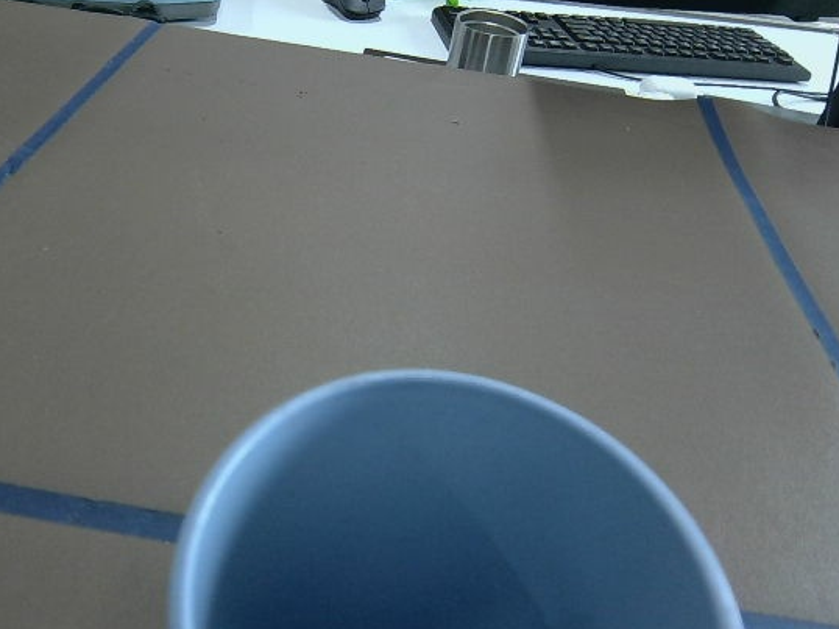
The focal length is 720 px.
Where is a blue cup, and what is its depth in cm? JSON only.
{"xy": [426, 528], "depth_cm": 16.5}
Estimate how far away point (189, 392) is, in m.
0.264
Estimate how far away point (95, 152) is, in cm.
38.6
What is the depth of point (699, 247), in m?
0.376
